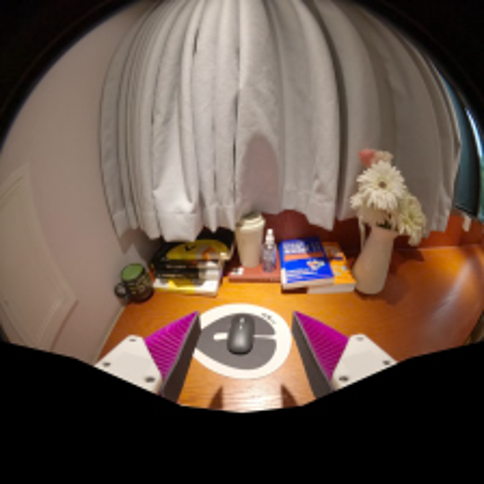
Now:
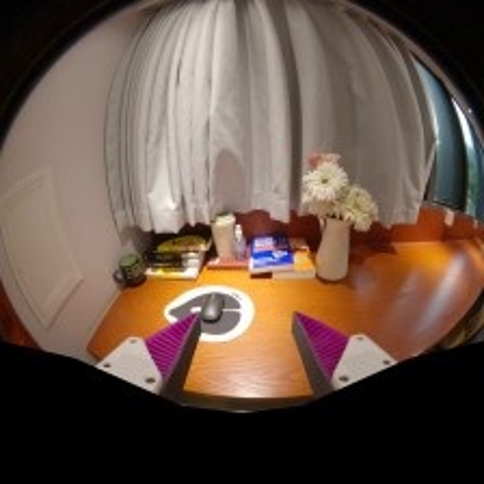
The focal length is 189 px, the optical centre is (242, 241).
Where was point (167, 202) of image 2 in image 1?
[180, 201]
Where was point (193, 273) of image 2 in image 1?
[212, 287]
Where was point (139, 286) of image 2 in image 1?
[146, 301]
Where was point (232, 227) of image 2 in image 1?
[261, 232]
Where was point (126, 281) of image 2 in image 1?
[130, 296]
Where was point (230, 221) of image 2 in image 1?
[259, 224]
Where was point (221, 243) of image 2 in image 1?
[246, 250]
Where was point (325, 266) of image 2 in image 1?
[365, 279]
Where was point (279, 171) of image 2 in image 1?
[327, 167]
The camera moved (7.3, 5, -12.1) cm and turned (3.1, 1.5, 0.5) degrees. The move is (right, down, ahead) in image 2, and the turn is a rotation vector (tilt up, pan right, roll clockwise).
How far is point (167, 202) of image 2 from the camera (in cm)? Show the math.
In image 1: (180, 201)
Lens distortion: too large to triangulate
Depth ≈ 52.3 cm
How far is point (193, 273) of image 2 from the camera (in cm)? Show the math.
In image 1: (212, 287)
Lens distortion: small
With the camera's turn undone = (212, 287) rotated by (-3.1, -1.5, -0.5) degrees = (207, 299)
Parallax in y = 299 - 273 = 26 px
Pixels from centre = 299 - 241 = 58 px
Depth = (focal length × move down - pixels from centre × move ahead) / parallax = (189 × 5 - 58 × (-12.1)) / 26 = (945 - (-701.8)) / 26 = 1646.8 / 26 = 63.3 cm
